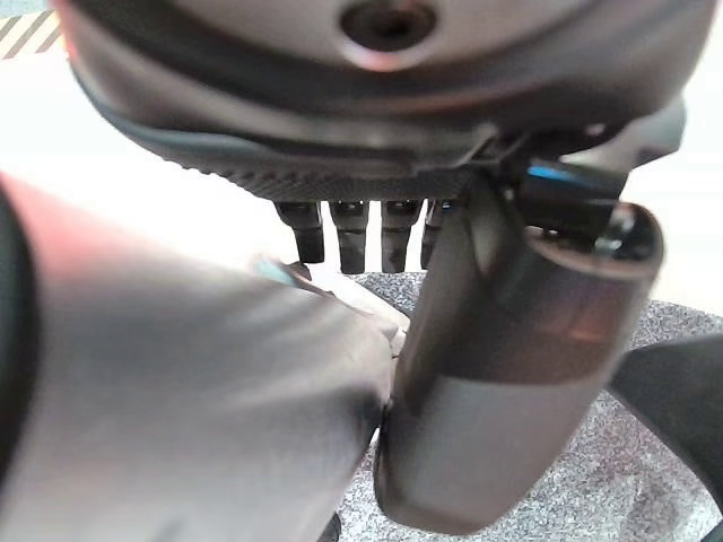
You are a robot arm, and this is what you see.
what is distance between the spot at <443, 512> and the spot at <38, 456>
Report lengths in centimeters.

8.9 centimeters

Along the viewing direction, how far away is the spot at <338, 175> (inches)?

2.5 inches

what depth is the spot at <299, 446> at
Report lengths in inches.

2.8 inches

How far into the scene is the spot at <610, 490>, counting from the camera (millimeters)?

491 millimeters

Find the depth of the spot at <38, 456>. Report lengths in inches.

1.4 inches

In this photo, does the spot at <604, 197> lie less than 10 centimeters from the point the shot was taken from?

yes

